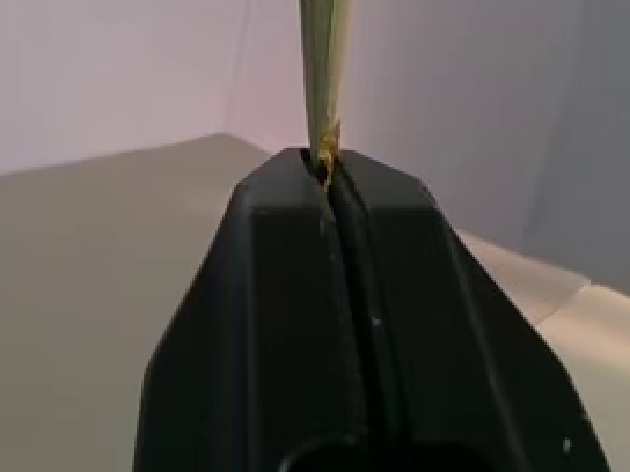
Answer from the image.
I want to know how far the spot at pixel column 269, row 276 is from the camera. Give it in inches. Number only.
3
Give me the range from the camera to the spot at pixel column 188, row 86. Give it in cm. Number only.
88
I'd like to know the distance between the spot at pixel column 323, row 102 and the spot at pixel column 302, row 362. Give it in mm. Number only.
37
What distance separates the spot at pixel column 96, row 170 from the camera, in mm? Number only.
806
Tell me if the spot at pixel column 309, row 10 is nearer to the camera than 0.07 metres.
No
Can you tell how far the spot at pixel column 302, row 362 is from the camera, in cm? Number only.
6
